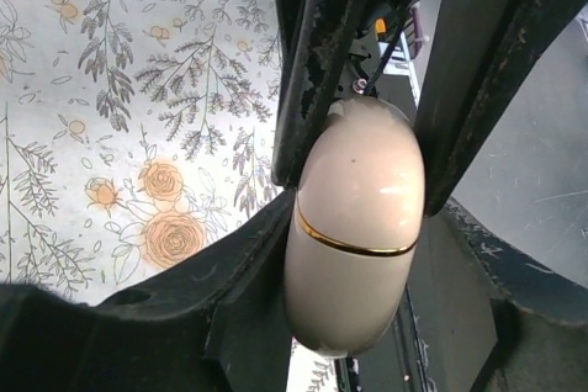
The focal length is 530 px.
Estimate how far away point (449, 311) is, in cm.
10.5
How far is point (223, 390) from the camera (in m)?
0.067
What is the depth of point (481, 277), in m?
0.085
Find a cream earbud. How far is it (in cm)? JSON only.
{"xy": [361, 184], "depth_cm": 8.7}
